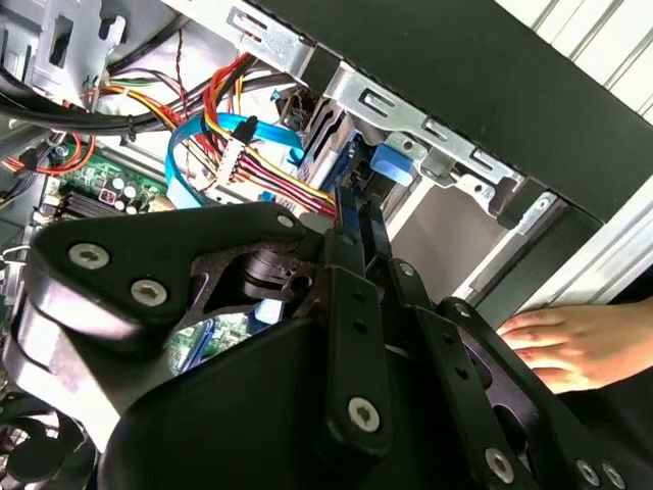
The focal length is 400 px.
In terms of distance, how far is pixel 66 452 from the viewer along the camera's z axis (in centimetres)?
33.3

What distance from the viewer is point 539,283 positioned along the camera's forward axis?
0.17 m

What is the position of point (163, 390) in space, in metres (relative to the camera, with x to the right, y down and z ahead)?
(-0.025, 0.023, 0.062)

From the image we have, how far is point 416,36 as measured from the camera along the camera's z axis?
12.1cm

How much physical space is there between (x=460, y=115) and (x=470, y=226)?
0.10 metres

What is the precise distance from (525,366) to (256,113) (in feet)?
0.82

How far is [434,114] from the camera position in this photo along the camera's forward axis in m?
0.13

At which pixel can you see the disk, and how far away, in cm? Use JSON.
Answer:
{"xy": [393, 164], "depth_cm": 15.2}

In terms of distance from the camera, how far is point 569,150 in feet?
0.47

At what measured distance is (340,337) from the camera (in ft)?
0.26

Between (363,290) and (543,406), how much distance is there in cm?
4.9

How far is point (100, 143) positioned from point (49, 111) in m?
0.09

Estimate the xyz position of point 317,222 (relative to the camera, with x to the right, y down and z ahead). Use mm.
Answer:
(-2, -7, 134)

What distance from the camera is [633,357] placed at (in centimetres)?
38.4

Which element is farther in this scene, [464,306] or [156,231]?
[464,306]

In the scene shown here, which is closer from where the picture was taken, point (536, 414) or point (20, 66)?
point (536, 414)

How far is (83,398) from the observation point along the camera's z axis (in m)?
0.07

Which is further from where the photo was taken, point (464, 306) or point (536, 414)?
point (464, 306)
